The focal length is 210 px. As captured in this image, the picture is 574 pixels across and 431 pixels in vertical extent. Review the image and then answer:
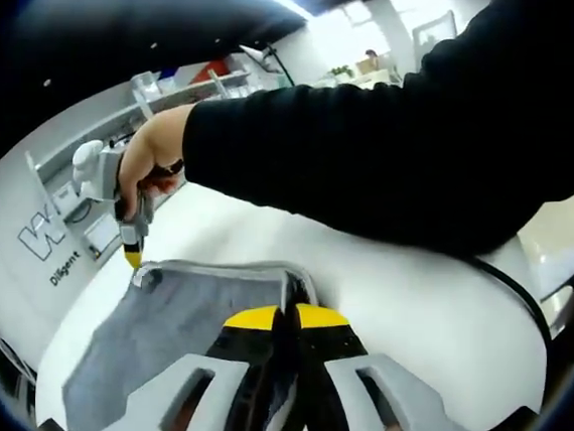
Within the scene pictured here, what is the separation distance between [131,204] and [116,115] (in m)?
2.343

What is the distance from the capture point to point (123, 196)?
208 mm

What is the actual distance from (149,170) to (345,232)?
23.2cm

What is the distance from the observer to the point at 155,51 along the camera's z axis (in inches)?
80.69

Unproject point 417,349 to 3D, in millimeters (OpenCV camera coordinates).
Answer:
(67, 70, 78)

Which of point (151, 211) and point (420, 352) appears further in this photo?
point (151, 211)

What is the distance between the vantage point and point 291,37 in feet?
13.125

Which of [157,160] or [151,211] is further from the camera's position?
[151,211]

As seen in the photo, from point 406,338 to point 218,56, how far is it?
521.7 cm

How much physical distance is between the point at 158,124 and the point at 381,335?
0.859 feet

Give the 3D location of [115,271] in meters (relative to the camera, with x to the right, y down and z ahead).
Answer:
(-0.510, 0.172, 0.466)

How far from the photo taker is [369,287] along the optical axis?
0.127 m

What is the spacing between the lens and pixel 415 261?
0.123 metres

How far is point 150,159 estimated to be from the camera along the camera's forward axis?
0.206m

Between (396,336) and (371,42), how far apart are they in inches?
217.89

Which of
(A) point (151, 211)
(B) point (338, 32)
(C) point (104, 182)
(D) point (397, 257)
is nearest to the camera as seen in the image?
(D) point (397, 257)

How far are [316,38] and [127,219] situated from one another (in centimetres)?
568.0

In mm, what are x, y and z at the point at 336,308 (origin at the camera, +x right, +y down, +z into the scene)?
(32, 60, 126)

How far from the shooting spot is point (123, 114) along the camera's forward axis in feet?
5.375

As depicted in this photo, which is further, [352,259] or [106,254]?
[106,254]

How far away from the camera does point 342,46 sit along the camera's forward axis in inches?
146.89

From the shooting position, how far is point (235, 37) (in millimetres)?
3154

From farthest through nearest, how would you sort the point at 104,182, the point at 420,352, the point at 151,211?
the point at 151,211, the point at 104,182, the point at 420,352
